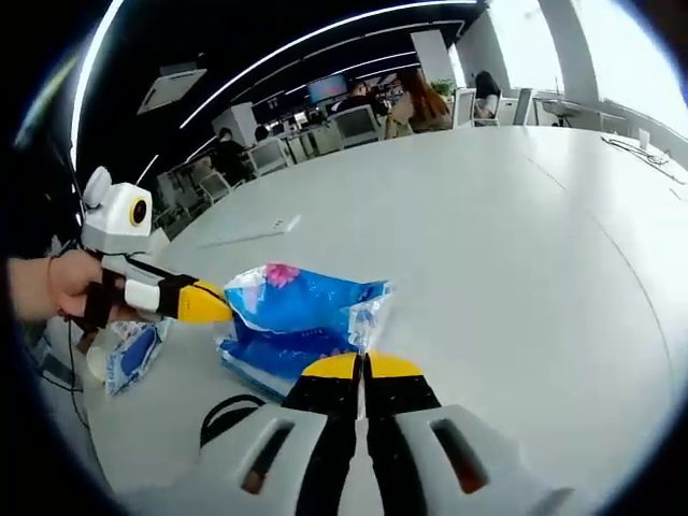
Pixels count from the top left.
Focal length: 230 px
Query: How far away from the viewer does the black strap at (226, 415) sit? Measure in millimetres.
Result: 116 mm.
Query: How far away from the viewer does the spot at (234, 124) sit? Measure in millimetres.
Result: 4572 mm.
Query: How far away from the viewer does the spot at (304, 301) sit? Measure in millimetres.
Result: 157 mm.
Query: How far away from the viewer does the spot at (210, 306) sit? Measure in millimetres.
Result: 151 mm.
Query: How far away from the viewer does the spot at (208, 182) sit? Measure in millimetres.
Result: 2684 mm.
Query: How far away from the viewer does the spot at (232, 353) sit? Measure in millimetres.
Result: 151 mm.
